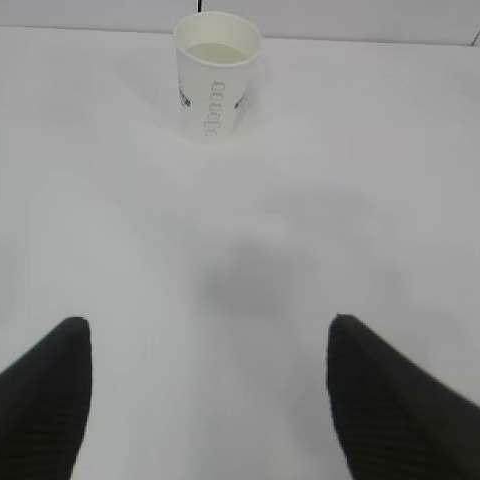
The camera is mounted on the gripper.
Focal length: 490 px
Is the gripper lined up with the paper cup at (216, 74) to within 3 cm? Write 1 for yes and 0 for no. 0
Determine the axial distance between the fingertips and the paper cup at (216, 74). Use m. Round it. 0.30 m.
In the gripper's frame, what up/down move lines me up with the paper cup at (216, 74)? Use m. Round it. Up 0.05 m.
